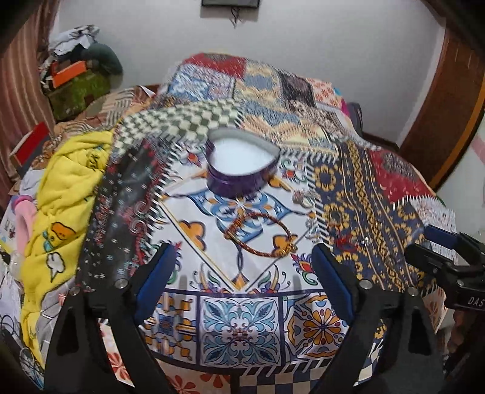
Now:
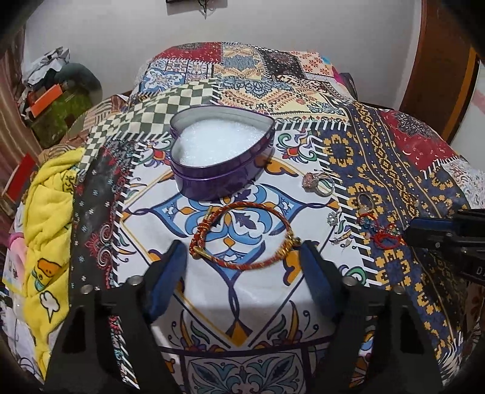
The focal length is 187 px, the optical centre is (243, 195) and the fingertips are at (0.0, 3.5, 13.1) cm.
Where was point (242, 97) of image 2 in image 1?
[259, 123]
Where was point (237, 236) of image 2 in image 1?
[245, 222]
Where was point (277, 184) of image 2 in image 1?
[275, 194]
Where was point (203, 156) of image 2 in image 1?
[229, 166]
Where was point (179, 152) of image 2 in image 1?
[213, 160]
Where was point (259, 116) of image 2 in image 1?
[271, 144]
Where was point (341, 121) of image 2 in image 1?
[331, 155]
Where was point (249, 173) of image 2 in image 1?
[257, 183]
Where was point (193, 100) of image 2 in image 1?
[222, 119]
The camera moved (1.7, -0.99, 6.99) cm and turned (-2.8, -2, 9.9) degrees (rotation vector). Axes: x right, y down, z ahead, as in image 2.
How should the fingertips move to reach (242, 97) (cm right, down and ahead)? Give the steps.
In image 1: (259, 123)
Lens distortion: too large to triangulate
Estimated depth ≈ 22.5 cm
Right of the camera ≈ -0.2 cm
Down from the camera ≈ -13.1 cm
Offset = (right, down, depth) − fingertips = (-0.2, -13.1, 22.5) − (0.0, 3.5, 13.1) = (-0.2, -16.6, 9.4) cm
Would the fingertips close on that exact spot? no
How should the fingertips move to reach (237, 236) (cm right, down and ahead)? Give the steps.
In image 1: (245, 222)
Lens distortion: small
Corrected for the turn = (245, 222) rotated by (2.8, 2, -9.9) degrees = (255, 212)
Parallax in y = 212 − 236 = -24 px
Pixels from centre = 212 − 195 = 17 px
Depth = (focal length × move down − pixels from centre × move ahead) / parallax = (187 × (-0.99) − 17 × 6.99) / (-24) = (-185.13 − 118.83) / (-24) = -303.96 / (-24) = 12.7 cm
Right of the camera = (x − centre x) × depth / focal length = (237 − 243) × 12.7 / 187 = -0.4 cm
Down from the camera = (y − centre y) × depth / focal length = (236 − 195) × 12.7 / 187 = 2.8 cm
Offset = (right, down, depth) − fingertips = (-0.4, 2.8, 12.7) − (0.0, 3.5, 13.1) = (-0.4, -0.7, -0.4) cm
Would the fingertips close on that exact spot? yes
